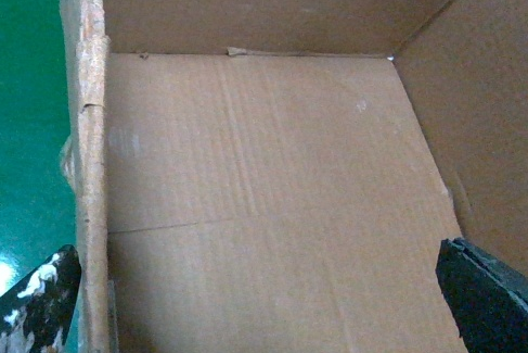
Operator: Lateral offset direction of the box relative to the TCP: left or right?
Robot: Right
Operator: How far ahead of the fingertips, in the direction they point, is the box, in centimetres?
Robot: ~33.1cm
